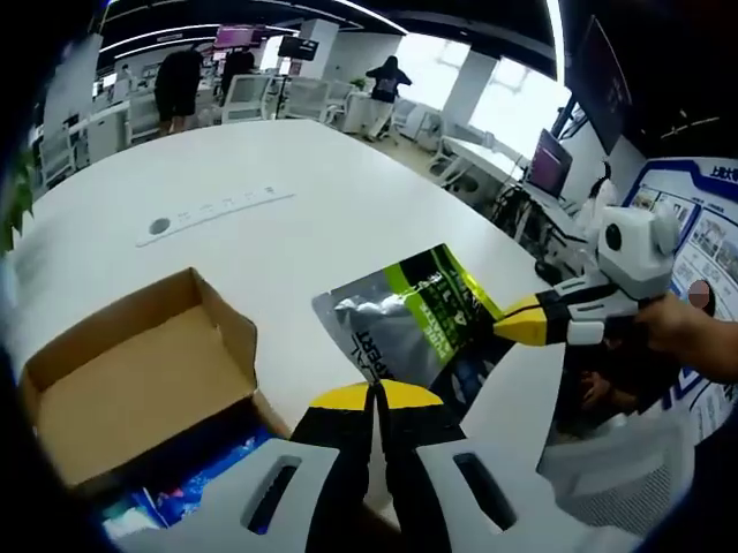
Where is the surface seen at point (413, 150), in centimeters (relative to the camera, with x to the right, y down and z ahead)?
(67.2, -234.6, 417.2)

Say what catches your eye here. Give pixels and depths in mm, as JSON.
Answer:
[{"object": "long white strip", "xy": [213, 212], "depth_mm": 316}]

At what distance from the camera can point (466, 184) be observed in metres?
2.257

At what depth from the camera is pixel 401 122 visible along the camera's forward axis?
13.426 feet

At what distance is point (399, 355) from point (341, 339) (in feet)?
0.120

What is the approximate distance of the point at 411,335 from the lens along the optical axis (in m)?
0.146

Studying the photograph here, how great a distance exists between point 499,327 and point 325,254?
0.240m

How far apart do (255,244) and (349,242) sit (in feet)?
0.458

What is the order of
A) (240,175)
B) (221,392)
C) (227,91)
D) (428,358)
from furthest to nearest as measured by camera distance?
(227,91)
(240,175)
(428,358)
(221,392)

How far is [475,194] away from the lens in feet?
7.560

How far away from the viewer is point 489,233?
56.3 centimetres

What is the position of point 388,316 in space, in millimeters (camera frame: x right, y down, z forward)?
(6, 25, 142)

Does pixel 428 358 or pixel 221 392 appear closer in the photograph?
pixel 221 392

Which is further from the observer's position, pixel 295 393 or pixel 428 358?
pixel 295 393

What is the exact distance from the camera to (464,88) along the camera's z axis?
11.787 ft

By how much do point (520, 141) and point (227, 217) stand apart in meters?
4.902

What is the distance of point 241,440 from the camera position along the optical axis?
0.113 metres

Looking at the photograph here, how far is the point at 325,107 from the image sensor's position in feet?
7.728
